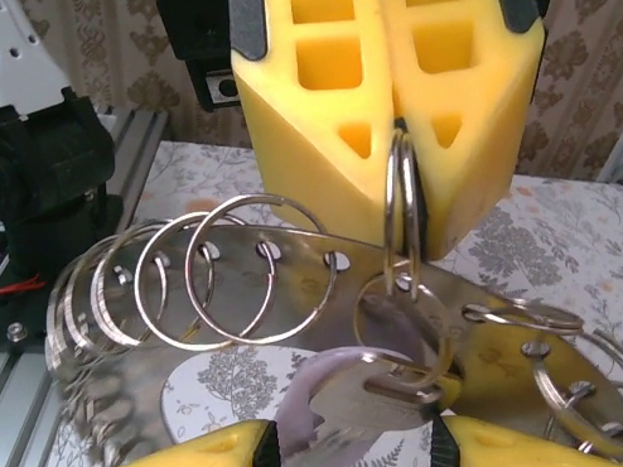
Along the gripper's own axes, the silver key is offset from the fingertips by 0.001 m to the right, 0.002 m up and 0.007 m forward.
